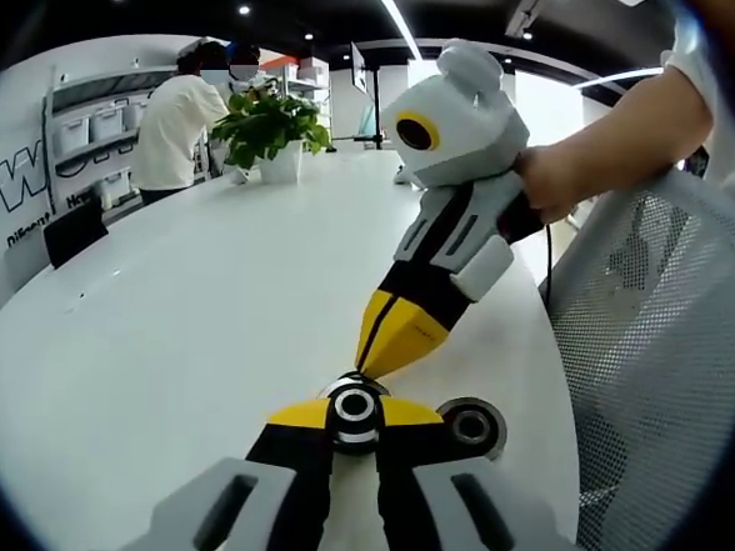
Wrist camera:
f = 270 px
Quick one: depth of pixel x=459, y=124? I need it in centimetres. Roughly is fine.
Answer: 11 centimetres.
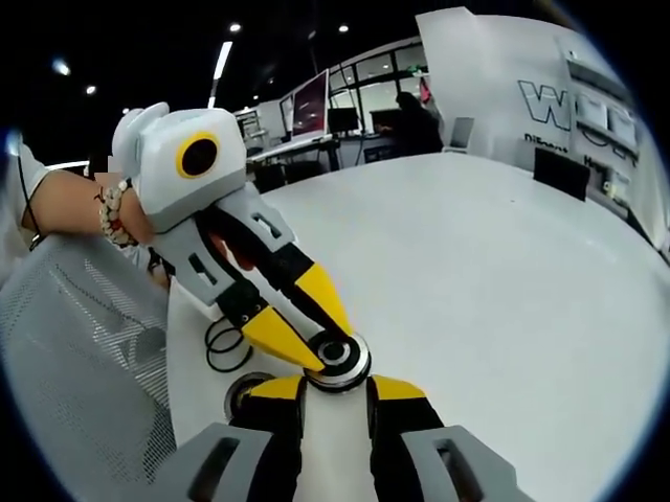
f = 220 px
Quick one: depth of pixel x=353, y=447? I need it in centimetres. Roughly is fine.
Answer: 9 centimetres.
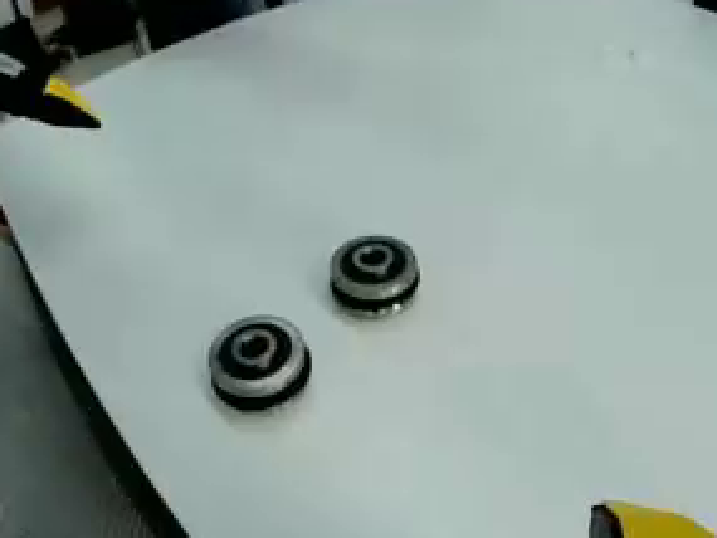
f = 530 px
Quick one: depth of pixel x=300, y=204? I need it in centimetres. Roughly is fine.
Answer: 31 centimetres.
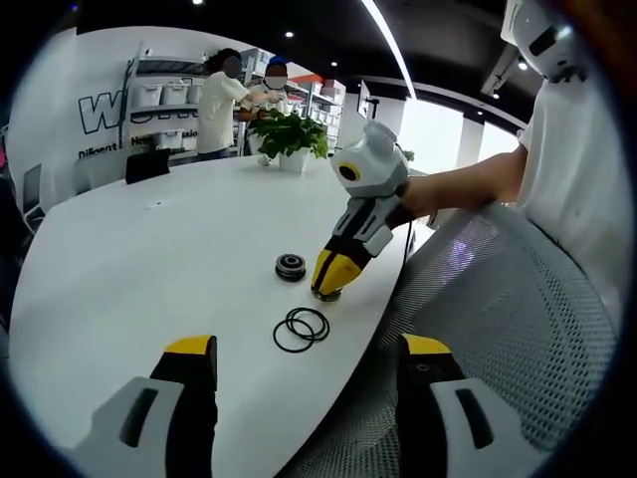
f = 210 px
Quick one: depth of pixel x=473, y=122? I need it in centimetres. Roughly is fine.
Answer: 383 centimetres.
